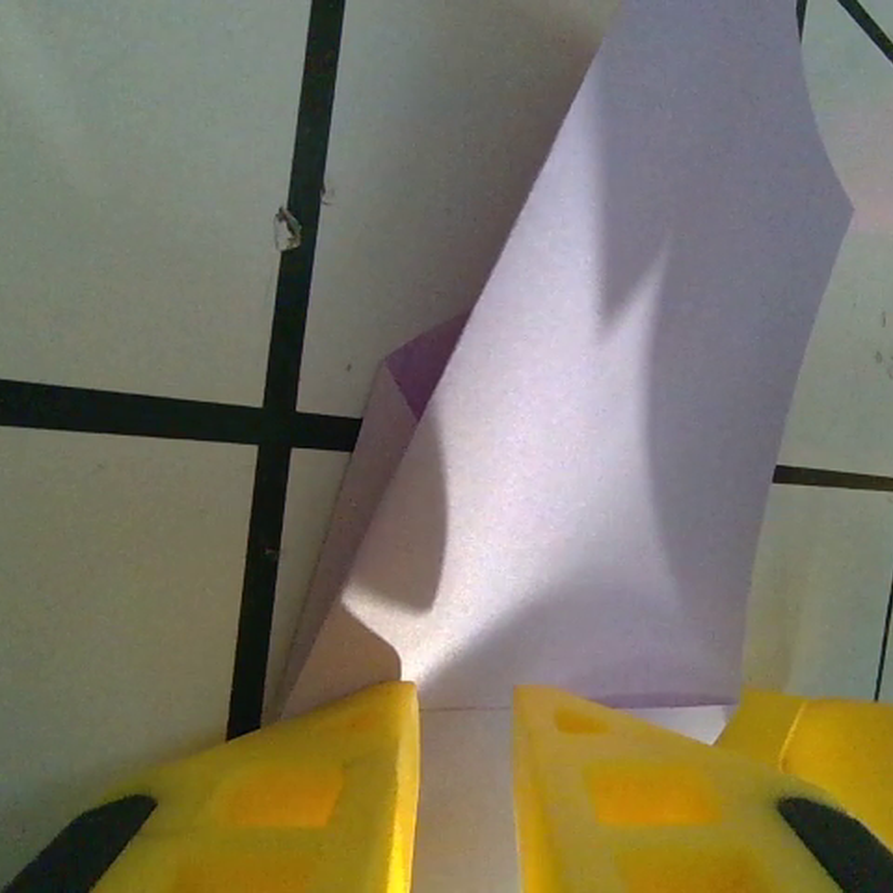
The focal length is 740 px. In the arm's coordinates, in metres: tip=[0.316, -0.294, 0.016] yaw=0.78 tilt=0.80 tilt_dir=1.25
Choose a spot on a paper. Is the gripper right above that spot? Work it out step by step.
Paper: pixel (562, 529)
Going straight down, the gripper lands at: (439, 706)
Offset right in the picture ≈ 0.022 m
Offset up in the picture ≈ 0.021 m
Picture right, in the arm's axes = (cos(yaw), sin(yaw)) = (cos(0.78), sin(0.78)) = (0.711, 0.703)
Picture up, in the arm's axes = (-sin(yaw), cos(yaw)) = (-0.703, 0.711)
Move = offset right × picture right + offset up × picture up = 0.022 × (0.711, 0.703) + 0.021 × (-0.703, 0.711) = (0.001, 0.030) m
Goal = tip + move = (0.316, -0.294) + (0.001, 0.030) = (0.317, -0.264) m
Length of the move = √(0.001² + 0.030²) = 0.030 m
Lined up (within 0.02 m)? 0.030 ≥ 0.02, so no
